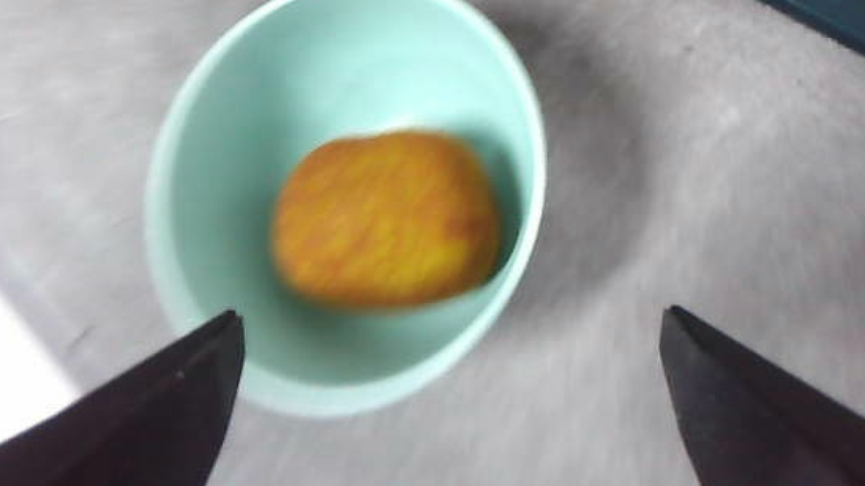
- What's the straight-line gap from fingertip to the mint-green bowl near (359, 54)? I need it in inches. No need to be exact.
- 5 inches.
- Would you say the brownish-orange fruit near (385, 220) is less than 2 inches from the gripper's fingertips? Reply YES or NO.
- NO.
